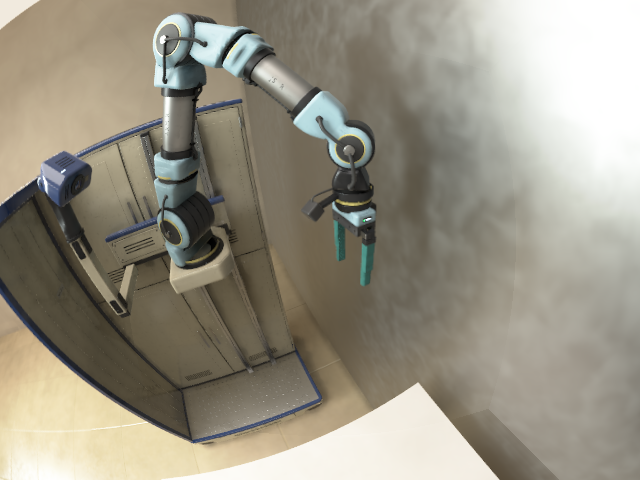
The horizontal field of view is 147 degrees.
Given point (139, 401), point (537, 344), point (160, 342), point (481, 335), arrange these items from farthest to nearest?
1. point (160, 342)
2. point (139, 401)
3. point (481, 335)
4. point (537, 344)

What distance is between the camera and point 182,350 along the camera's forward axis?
3.157ft

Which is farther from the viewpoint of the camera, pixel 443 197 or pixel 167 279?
pixel 167 279

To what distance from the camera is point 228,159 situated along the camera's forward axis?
676mm

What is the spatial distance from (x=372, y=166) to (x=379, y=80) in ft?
0.691

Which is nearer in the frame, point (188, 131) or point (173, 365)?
point (188, 131)

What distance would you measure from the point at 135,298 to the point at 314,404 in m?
0.979

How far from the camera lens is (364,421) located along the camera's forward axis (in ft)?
1.527

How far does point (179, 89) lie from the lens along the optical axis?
0.331 meters

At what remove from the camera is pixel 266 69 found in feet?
0.975

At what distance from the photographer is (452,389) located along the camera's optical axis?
0.505 meters

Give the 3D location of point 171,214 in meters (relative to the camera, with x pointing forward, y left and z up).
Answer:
(0.476, 0.324, 0.056)

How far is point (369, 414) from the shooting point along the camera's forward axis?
0.479m

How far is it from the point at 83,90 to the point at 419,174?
90.52 inches

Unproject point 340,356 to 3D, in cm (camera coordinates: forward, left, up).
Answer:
(143.6, -12.8, -72.6)

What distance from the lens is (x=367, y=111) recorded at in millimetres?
520

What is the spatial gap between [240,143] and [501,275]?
71.5cm

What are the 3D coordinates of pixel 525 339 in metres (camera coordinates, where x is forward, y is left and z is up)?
(0.296, -0.346, -0.167)

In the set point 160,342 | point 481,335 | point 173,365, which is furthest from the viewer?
point 173,365

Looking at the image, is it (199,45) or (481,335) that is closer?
(199,45)

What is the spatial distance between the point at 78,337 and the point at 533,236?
1.132m

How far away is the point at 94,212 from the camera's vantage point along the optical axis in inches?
21.16

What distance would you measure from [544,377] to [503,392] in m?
0.121
